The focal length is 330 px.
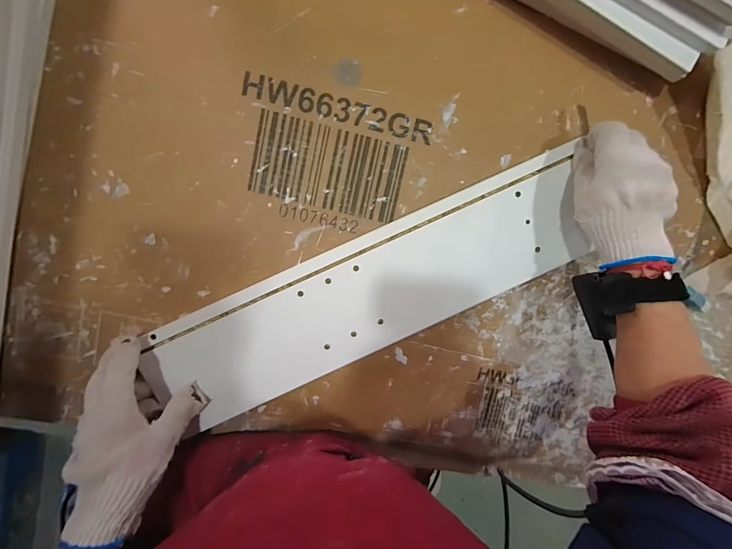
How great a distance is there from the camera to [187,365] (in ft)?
1.130

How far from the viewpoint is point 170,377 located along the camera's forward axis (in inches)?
13.47

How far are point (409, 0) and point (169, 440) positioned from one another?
479 millimetres

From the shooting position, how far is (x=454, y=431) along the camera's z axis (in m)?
0.390

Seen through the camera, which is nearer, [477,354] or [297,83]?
[297,83]

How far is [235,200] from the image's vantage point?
1.125 feet

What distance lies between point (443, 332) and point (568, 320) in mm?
151

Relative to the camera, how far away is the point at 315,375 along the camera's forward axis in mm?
360

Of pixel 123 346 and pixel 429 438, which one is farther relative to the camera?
pixel 429 438

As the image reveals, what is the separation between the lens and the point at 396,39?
0.339 meters

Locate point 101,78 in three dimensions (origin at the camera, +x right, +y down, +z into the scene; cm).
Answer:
(-24.9, -18.4, 32.0)

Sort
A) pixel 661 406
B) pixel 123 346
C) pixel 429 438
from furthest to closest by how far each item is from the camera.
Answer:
1. pixel 429 438
2. pixel 123 346
3. pixel 661 406

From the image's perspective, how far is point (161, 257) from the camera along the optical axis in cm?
34.5

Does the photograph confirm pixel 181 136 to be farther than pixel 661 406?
Yes

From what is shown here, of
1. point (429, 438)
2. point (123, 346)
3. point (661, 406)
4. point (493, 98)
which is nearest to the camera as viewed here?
point (661, 406)

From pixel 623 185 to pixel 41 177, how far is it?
0.535 metres

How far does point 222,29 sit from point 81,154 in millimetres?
181

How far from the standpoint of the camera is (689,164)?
1.217 feet

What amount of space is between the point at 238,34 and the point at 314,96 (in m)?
0.088

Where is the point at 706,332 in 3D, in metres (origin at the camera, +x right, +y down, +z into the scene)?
(0.413, 0.071, 0.394)

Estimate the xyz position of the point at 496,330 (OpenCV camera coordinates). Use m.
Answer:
(0.153, 0.066, 0.380)

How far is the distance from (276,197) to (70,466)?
0.291m

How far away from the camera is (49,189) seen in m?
0.328
